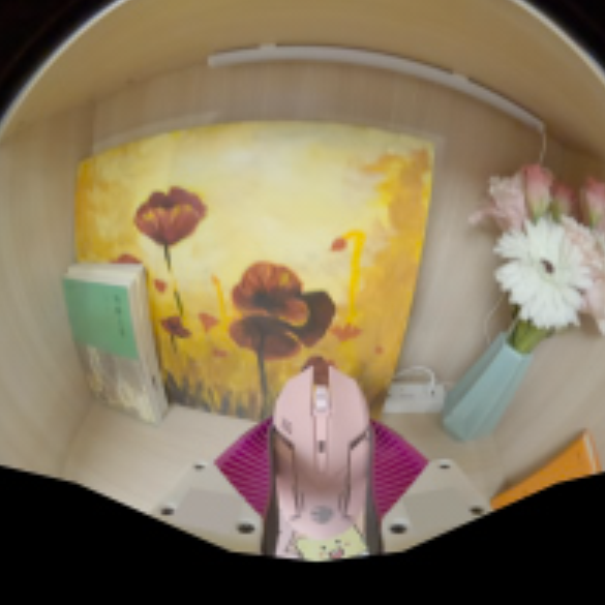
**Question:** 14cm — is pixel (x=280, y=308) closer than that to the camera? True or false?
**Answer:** False

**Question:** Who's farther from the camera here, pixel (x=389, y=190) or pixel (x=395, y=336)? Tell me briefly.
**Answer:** Measured from the camera, the farther of pixel (x=389, y=190) and pixel (x=395, y=336) is pixel (x=395, y=336).

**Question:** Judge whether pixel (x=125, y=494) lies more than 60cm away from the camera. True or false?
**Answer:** False

